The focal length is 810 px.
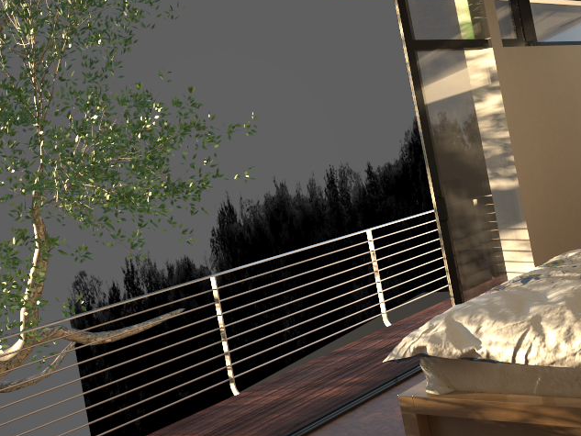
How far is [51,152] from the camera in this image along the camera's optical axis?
7007mm

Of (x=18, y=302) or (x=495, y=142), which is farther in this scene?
(x=18, y=302)

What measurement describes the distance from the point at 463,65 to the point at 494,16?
64 cm

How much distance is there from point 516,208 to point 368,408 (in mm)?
2305

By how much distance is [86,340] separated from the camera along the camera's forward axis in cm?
1216

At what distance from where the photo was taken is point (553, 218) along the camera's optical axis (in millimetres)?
6383

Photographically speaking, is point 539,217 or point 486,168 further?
point 539,217

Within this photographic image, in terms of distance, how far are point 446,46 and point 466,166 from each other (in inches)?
33.6

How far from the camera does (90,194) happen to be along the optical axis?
7474 mm

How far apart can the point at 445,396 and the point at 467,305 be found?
41 centimetres

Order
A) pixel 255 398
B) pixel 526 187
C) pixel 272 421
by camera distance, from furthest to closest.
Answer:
1. pixel 526 187
2. pixel 255 398
3. pixel 272 421

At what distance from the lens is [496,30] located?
606 cm

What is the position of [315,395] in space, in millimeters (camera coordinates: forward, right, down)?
(4900, 147, 1043)

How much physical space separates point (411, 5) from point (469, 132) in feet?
3.28

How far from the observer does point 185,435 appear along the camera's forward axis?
461 centimetres

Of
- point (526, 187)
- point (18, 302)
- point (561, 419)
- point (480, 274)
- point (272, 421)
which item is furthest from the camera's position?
point (18, 302)

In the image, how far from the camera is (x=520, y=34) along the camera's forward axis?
6.40m

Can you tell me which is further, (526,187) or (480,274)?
(526,187)

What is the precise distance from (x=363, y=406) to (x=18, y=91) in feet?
17.9

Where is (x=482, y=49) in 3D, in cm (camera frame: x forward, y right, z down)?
(594, 143, -126)

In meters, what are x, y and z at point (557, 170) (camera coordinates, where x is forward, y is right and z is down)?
(6.53, 2.17, -0.39)

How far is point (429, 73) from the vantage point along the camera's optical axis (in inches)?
213

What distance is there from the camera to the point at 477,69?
19.2 feet
